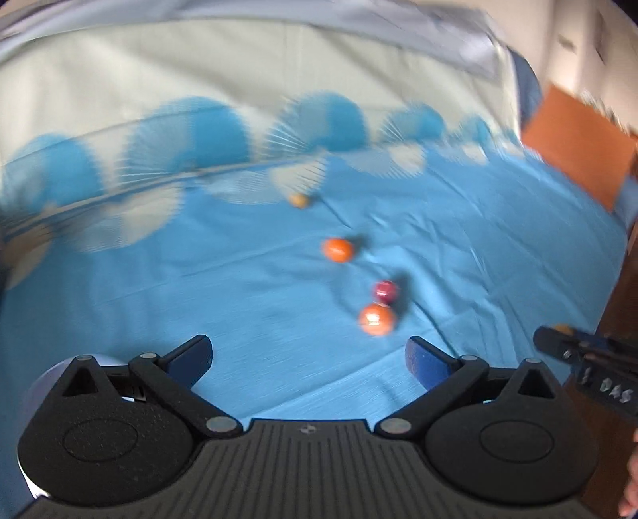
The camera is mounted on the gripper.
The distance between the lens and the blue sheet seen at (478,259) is 45 centimeters.
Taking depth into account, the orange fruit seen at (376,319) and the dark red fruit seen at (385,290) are 5 centimeters apart.
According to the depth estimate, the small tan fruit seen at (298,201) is 50 centimeters from the camera.
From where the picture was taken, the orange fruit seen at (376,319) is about 33 centimeters away.
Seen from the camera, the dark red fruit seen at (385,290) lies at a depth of 37 centimeters.
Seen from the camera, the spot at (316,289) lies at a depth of 39 centimeters.
